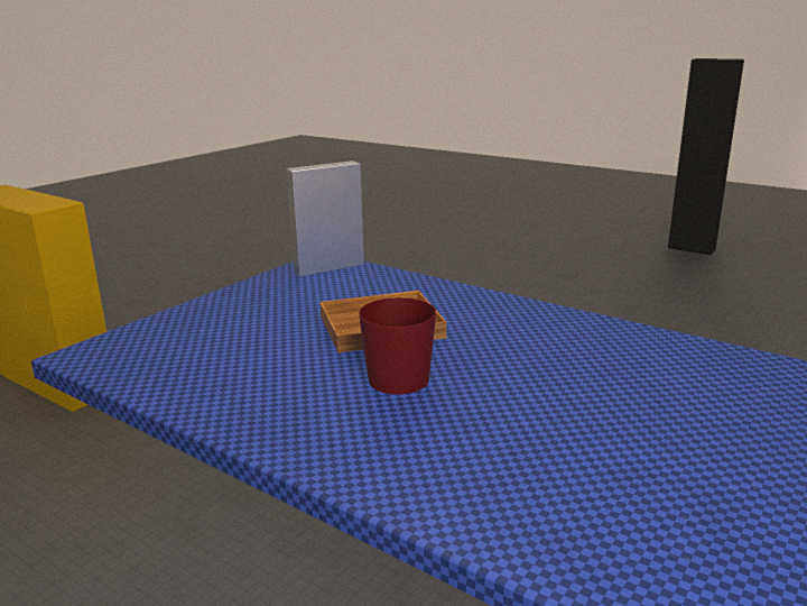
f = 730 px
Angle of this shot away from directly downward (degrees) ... 68
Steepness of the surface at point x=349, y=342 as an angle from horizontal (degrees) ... 90
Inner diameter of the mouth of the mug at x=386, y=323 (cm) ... 9.5
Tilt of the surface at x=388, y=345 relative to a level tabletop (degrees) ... 85
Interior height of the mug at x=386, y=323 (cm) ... 9.1
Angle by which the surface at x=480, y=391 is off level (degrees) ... 0
